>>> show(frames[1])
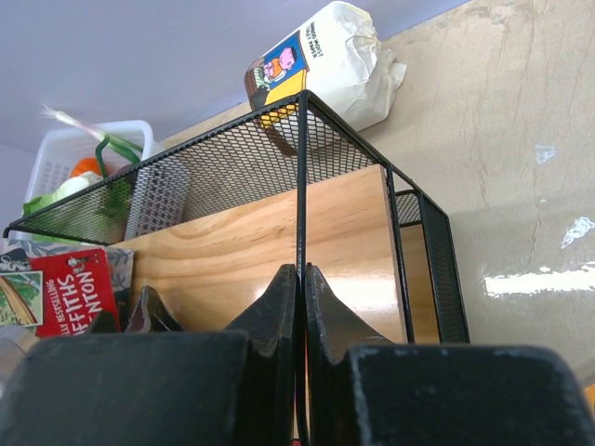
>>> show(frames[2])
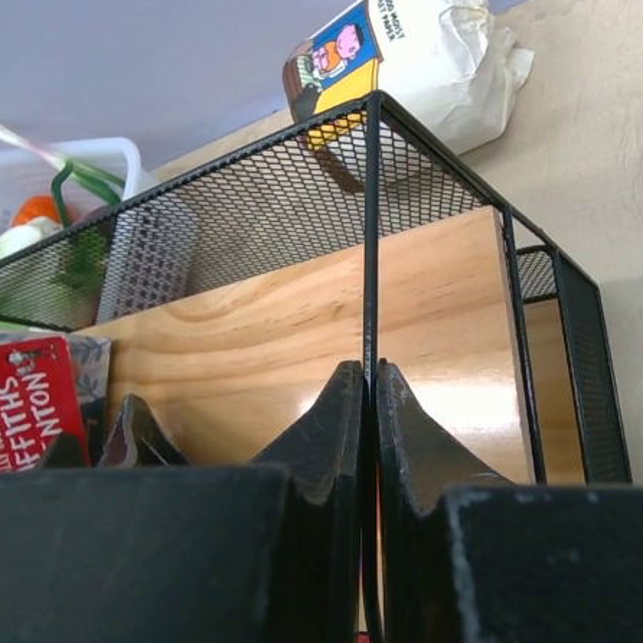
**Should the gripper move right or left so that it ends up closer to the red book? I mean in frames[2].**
left

